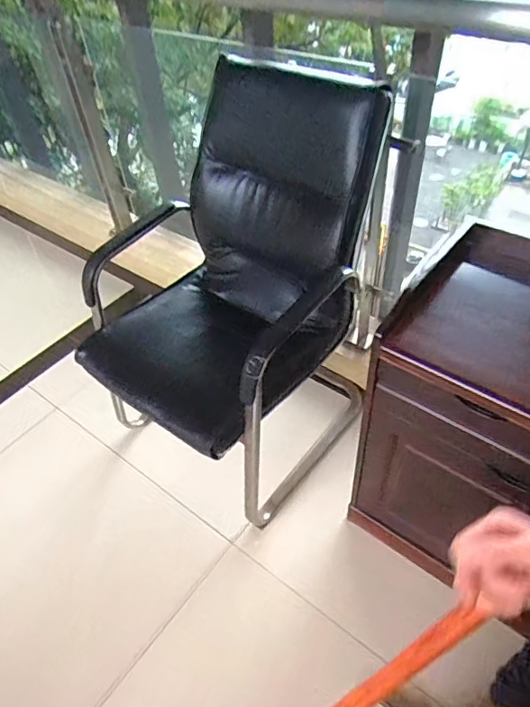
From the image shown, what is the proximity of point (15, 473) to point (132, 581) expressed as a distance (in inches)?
19.37

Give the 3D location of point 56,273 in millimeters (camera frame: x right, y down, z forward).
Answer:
(-817, -312, 1968)

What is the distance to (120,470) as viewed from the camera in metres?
1.464

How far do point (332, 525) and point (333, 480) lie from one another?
4.91 inches

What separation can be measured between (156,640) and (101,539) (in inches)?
12.82

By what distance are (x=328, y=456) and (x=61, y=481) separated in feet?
2.561

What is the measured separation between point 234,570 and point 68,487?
55.8 cm

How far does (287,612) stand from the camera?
3.992 feet

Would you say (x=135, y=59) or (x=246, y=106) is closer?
(x=246, y=106)

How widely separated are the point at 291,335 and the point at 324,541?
563mm

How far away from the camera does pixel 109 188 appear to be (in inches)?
67.11

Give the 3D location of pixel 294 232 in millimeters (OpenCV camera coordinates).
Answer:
(69, -284, 1178)

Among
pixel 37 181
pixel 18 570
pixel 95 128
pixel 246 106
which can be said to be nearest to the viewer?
pixel 246 106

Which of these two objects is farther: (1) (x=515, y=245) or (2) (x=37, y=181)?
(2) (x=37, y=181)

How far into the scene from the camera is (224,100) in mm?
1094

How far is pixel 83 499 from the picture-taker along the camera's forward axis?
57.13 inches

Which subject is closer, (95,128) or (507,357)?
(507,357)

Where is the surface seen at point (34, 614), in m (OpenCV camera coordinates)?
(-0.597, 0.677, 1.304)

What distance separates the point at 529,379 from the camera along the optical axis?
3.330 feet

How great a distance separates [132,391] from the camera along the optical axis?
1136 mm

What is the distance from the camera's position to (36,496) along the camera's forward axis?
57.64 inches

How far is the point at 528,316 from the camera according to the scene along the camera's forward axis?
0.932 m

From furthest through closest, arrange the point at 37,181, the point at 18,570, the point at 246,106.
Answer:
the point at 37,181 > the point at 18,570 > the point at 246,106
